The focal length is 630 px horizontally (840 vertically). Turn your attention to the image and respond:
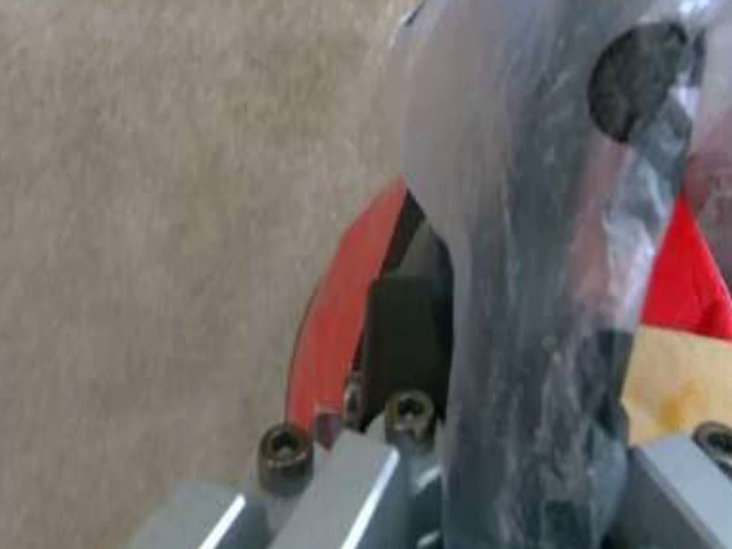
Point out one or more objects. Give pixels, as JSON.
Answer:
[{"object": "clear plastic bag", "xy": [554, 228]}]

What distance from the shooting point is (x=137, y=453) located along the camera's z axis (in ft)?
1.415

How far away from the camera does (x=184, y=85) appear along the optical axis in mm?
482

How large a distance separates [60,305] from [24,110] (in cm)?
10.9

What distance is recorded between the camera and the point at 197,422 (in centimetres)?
44.4

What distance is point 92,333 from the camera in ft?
1.433

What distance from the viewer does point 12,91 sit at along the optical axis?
451 mm

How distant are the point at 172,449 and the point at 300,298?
120 millimetres

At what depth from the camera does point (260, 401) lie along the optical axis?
0.457 m

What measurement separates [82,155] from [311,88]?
0.569 ft

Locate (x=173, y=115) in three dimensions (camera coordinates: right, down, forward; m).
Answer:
(-0.144, -0.089, 0.476)

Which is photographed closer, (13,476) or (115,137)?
(13,476)

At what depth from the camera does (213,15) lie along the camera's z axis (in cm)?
49.6

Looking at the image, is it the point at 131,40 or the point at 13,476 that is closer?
the point at 13,476

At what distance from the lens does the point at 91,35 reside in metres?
0.472

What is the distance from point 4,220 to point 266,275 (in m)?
0.178

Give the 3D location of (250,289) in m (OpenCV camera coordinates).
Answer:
(-0.085, 0.008, 0.469)

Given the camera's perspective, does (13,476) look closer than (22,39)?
Yes
